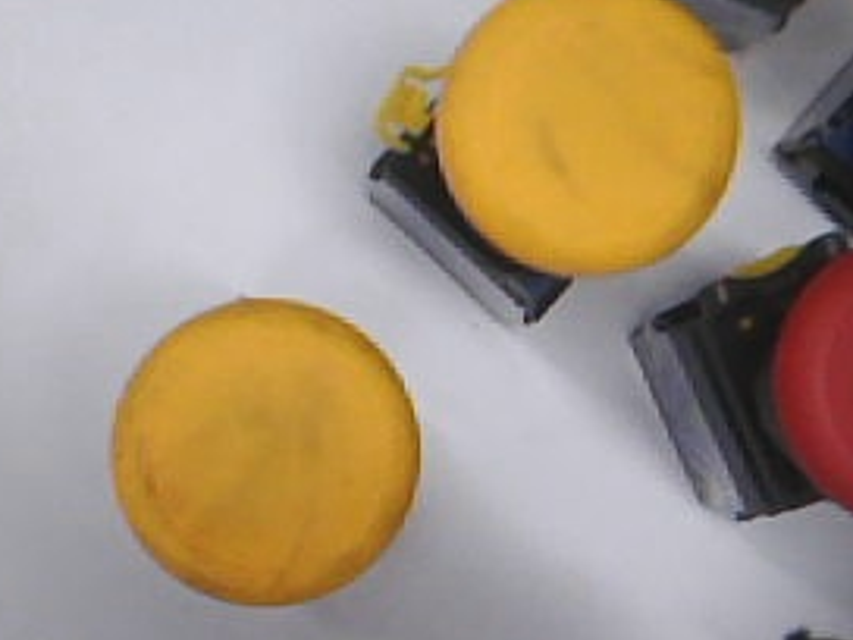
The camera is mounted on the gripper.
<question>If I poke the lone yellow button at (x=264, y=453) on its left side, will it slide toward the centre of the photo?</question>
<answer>yes</answer>
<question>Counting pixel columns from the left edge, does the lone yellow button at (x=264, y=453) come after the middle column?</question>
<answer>no</answer>
